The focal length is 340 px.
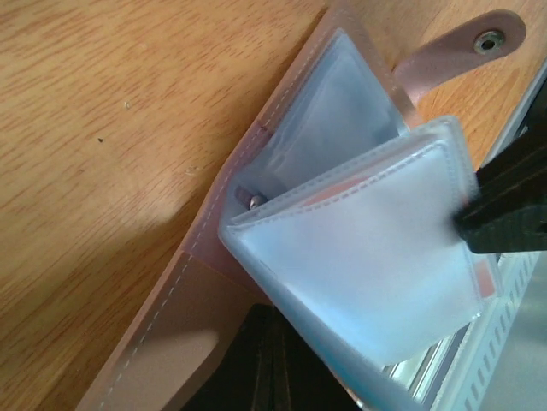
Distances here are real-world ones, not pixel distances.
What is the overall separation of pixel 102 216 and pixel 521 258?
29.5 centimetres

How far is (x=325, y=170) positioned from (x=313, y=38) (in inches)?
1.74

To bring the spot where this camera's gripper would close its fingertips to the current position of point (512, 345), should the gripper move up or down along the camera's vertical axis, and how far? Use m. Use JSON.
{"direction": "down", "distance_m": 0.076}

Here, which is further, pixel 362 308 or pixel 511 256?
pixel 511 256

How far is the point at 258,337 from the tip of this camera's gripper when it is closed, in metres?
0.022

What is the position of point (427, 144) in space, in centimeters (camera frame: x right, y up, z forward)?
(3.6, 1.4, 7.7)

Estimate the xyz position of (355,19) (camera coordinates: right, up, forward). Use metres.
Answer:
(0.032, 0.068, 0.124)

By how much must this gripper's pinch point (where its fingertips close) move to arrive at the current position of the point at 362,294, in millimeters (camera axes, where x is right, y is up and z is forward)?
(26, 8, 0)

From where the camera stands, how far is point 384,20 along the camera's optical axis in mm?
136

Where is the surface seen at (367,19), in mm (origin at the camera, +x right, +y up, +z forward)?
(37, 71, 128)

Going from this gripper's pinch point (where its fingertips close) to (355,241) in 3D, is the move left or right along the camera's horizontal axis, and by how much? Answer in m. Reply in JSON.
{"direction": "right", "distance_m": 0.021}

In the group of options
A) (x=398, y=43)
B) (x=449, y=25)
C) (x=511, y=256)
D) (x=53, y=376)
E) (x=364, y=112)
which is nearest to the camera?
(x=53, y=376)

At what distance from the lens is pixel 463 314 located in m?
0.120

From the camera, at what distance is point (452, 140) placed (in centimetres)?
7.8

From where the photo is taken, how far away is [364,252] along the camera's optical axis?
88mm

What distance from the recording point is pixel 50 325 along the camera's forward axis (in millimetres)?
72

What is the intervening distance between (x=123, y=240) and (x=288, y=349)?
0.046m

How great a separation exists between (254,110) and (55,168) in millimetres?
54

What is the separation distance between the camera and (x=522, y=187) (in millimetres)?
78

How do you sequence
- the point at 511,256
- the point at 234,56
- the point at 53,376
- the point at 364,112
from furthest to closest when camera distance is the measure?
the point at 511,256, the point at 364,112, the point at 234,56, the point at 53,376

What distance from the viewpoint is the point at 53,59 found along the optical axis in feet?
0.223

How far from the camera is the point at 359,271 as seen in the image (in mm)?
91

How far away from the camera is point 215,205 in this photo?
0.303 feet

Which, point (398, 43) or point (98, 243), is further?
point (398, 43)

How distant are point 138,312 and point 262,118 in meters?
0.063

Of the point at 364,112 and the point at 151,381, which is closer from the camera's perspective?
the point at 151,381

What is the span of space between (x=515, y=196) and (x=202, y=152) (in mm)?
78
